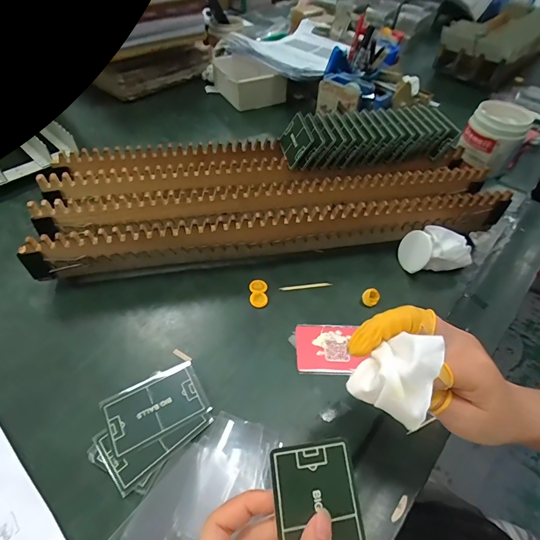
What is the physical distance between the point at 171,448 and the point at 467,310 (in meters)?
0.374

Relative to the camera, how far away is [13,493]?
276mm

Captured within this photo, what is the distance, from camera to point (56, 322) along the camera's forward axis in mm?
376

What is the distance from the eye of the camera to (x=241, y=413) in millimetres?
324

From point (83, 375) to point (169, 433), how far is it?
0.361ft

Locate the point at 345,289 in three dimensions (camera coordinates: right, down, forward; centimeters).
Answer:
(9.4, 2.4, 42.7)

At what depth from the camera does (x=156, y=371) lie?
1.134 ft

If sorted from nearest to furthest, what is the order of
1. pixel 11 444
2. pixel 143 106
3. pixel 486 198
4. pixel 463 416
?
pixel 463 416
pixel 11 444
pixel 486 198
pixel 143 106

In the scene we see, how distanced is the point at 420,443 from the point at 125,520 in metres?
0.256

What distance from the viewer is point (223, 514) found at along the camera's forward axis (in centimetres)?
20.0

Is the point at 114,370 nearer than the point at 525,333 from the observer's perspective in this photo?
Yes

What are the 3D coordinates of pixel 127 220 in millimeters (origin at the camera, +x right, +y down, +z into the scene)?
(-174, -61, 418)

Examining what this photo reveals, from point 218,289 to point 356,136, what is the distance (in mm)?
267

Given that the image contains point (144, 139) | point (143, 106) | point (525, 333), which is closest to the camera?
point (144, 139)

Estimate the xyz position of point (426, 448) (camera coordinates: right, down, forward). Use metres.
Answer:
(0.141, 0.161, 0.309)

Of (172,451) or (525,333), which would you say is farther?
(525,333)

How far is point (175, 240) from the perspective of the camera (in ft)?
1.269

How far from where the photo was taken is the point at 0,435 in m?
0.299

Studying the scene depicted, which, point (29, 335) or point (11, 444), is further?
point (29, 335)

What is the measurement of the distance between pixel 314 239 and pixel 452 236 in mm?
181

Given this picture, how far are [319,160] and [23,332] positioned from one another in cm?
40.7

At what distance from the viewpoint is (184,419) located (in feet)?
1.025

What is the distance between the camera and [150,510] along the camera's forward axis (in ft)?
0.887
